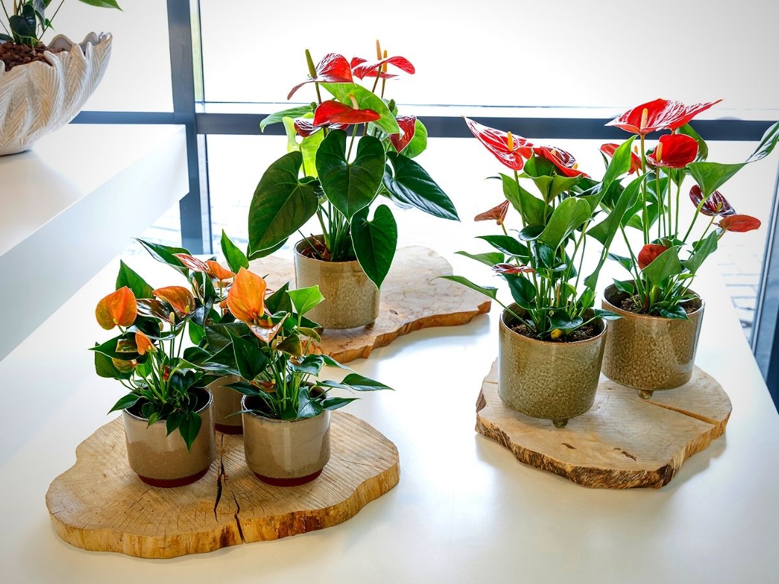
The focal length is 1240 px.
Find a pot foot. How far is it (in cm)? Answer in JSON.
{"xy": [174, 481], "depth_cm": 144.5}
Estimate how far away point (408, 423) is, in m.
1.653
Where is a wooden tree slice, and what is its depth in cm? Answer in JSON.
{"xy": [211, 499], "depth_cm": 143.8}
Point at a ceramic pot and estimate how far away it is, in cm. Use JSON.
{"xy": [548, 373], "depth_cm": 154.5}
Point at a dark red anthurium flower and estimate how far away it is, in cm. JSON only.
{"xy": [658, 116], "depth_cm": 150.7}
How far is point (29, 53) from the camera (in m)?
1.865
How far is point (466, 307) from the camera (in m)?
1.951
